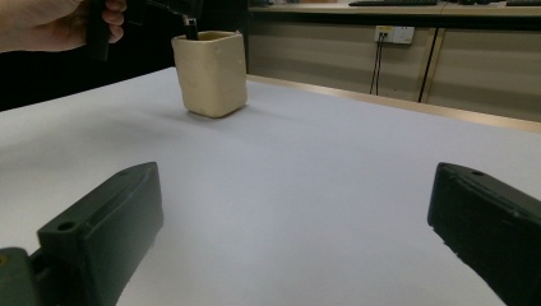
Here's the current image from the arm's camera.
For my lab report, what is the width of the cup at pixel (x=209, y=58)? The true width of the cup at pixel (x=209, y=58) is 97 mm.
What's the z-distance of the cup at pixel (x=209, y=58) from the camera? The cup at pixel (x=209, y=58) has a depth from the camera of 358 mm.
